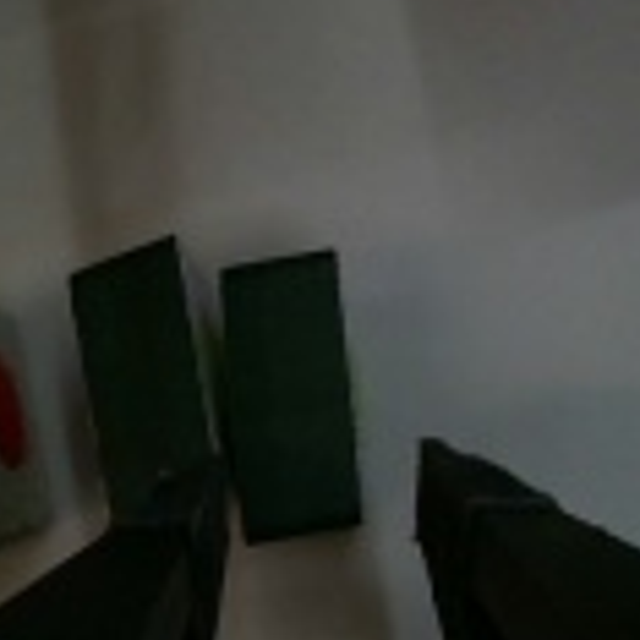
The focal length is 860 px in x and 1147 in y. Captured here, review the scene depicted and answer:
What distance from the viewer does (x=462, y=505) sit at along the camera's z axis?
11.8 cm

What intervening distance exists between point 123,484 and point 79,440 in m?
0.035

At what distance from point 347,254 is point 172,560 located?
9.5 centimetres

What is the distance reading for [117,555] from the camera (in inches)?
4.08

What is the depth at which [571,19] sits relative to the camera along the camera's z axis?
195mm

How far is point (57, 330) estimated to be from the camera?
189 millimetres

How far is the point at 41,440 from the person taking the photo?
0.186m

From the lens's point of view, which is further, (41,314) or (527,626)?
(41,314)

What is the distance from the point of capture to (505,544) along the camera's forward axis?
104 millimetres

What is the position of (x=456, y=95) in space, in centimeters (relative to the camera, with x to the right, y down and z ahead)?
(3.0, -3.7, 19.4)

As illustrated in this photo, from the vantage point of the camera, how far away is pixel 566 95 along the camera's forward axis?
0.193m

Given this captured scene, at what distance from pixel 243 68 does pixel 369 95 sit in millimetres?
29

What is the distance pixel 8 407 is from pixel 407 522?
0.281ft

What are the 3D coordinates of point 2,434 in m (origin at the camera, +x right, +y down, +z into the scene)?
(-0.064, 0.017, 0.166)

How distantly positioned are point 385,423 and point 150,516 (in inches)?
3.15

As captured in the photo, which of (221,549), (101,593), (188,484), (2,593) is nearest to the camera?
(101,593)

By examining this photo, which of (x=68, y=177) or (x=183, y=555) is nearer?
(x=183, y=555)

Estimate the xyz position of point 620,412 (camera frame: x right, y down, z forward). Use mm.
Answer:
(63, 15, 185)

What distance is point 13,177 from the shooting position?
0.634 feet

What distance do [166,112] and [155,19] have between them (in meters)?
0.017

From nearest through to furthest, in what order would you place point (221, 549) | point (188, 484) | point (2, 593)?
point (188, 484)
point (221, 549)
point (2, 593)

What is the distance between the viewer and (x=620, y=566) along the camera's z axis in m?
0.098
